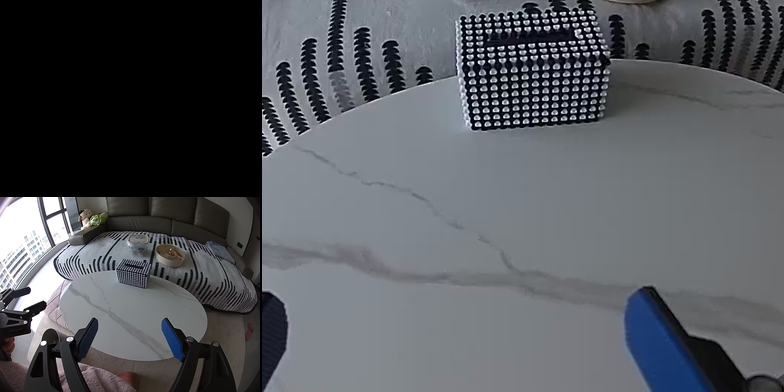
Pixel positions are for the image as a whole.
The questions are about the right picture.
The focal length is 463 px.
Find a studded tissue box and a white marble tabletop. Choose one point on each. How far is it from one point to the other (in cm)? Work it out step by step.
Studded tissue box: pixel (534, 71), depth ≈ 53.7 cm
White marble tabletop: pixel (528, 224), depth ≈ 52.5 cm
Gap in the image plane ≈ 18.0 cm
Depth gap = 53.7 − 52.5 = 1.2 cm
Distance = √(gap in the image plane² + depth gap²) = √(18.0² + 1.2²) = 18.0 cm
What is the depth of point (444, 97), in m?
0.665
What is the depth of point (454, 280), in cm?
49.5
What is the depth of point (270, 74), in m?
0.744
